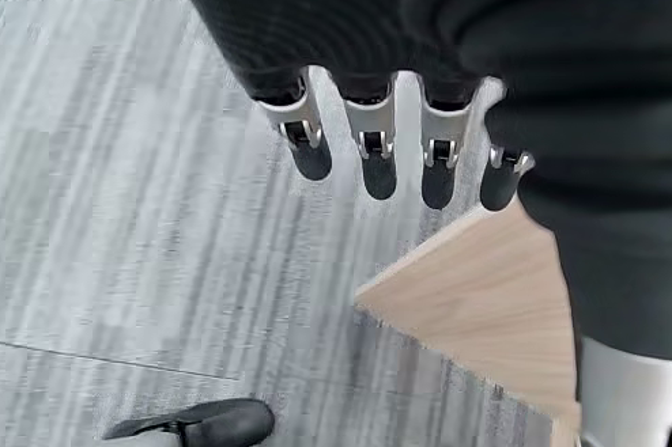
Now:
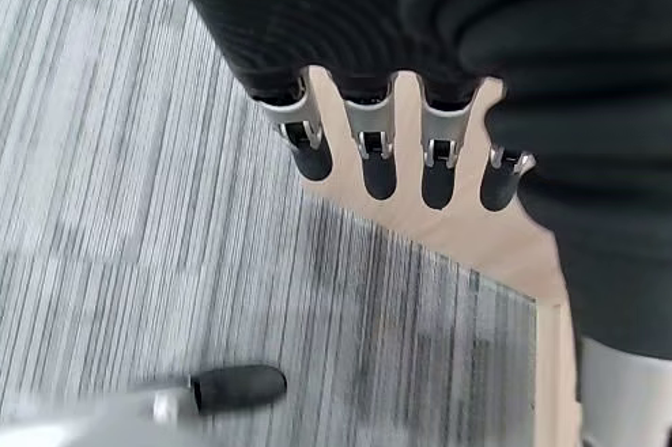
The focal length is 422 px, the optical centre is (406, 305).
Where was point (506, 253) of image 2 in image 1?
[545, 392]
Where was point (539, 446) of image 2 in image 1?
out of view
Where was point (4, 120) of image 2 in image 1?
[52, 205]
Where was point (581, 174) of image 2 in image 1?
on the gripper
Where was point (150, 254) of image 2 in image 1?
[192, 357]
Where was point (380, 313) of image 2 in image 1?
[409, 422]
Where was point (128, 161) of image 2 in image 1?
[179, 257]
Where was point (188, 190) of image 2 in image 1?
[236, 291]
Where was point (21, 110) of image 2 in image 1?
[71, 196]
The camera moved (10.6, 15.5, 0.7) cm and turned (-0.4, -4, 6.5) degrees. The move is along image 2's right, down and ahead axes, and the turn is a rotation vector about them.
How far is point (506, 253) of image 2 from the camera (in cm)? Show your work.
In image 1: (545, 392)
Lens distortion: small
With the camera's turn undone = (545, 392) rotated by (0.4, 4, -6.5) degrees = (587, 373)
Shift in y = 373 - 253 = 120 px
Pixels from centre = 373 - 305 = 68 px
Depth = (focal length · move down - pixels from centre · move ahead) / shift = (422 · 15.5 - 68 · 0.7) / 120 = (6541 - 47.6) / 120 = 6493.4 / 120 = 54.1 cm
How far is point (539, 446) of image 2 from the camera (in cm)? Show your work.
In image 1: out of view, so can't triangulate
Depth ≈ 64.8 cm
